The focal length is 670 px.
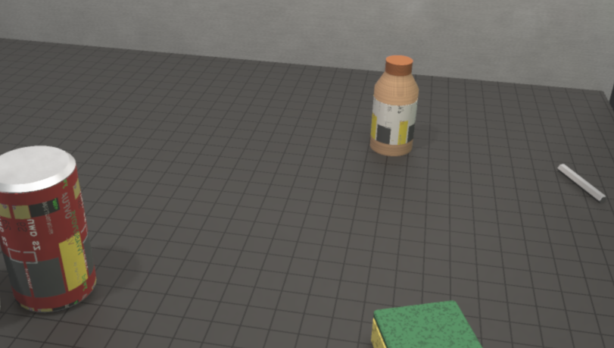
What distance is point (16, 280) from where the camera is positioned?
522mm

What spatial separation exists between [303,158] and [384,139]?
0.096 metres

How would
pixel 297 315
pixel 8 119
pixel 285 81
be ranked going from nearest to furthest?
pixel 297 315
pixel 8 119
pixel 285 81

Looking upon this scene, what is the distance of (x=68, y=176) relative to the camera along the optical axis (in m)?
0.496

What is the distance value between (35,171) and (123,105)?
15.57 inches

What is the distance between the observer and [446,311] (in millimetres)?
504

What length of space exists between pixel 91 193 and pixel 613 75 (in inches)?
28.35

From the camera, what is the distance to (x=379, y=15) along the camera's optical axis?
0.956m

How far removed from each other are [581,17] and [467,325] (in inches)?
23.09

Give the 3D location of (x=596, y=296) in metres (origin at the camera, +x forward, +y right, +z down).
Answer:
(0.572, 0.249, 0.105)

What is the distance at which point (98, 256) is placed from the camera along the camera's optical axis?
603 mm

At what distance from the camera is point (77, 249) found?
20.67 inches

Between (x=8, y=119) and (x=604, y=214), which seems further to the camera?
(x=8, y=119)

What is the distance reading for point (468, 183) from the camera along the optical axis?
727 millimetres

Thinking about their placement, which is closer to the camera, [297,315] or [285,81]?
[297,315]

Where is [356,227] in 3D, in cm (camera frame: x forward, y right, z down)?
(65.1, 4.8, 5.2)

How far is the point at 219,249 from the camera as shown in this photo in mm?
617

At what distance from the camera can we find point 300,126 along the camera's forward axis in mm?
836

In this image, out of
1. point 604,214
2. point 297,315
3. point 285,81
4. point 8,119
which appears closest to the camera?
point 297,315

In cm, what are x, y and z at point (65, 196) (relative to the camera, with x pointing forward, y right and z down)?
(49.8, -18.0, 1.7)

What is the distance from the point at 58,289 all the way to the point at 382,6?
24.24 inches

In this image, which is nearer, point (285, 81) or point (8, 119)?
point (8, 119)

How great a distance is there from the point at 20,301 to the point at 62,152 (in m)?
0.126
